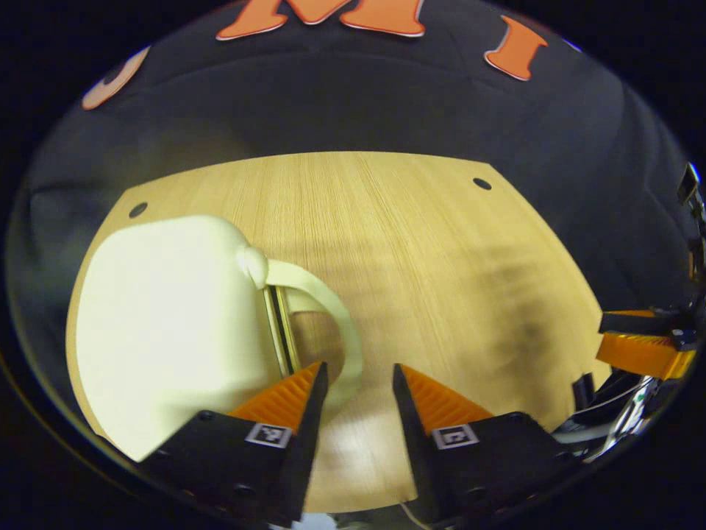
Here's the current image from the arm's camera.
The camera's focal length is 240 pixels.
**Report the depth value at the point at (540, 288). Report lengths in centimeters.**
37.1 centimeters

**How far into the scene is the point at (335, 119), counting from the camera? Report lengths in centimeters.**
43.3 centimeters

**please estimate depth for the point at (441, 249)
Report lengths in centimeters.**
40.3 centimeters

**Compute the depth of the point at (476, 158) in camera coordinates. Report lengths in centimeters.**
57.8 centimeters

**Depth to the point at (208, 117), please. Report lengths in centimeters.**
32.4 centimeters

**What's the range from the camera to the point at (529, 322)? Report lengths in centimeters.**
32.5 centimeters

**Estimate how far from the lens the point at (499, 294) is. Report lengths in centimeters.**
35.5 centimeters

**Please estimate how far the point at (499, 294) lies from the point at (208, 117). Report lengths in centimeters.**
69.3 centimeters

